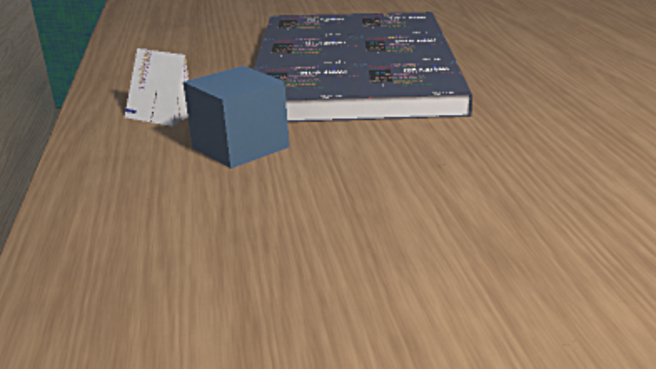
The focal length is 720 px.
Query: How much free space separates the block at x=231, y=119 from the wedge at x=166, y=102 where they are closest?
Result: 4.5 cm.
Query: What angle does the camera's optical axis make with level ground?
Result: 27 degrees.
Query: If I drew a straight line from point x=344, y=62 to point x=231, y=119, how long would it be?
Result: 17.4 cm.
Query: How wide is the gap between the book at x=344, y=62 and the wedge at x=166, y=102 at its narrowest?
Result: 4.3 cm.
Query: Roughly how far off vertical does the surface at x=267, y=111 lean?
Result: 0 degrees.
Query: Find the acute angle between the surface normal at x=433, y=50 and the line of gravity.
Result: 0 degrees.
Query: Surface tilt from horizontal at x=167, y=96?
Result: 62 degrees.
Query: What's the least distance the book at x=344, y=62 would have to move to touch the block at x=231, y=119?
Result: 0.9 cm.
